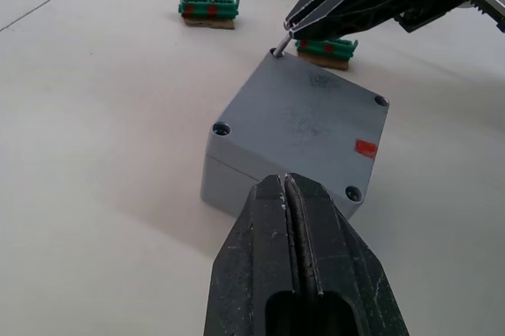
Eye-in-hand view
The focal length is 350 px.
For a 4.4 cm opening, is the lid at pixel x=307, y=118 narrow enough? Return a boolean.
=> False
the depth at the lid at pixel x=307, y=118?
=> About 168 mm from the camera.
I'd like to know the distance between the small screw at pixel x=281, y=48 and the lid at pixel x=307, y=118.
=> ~47 mm
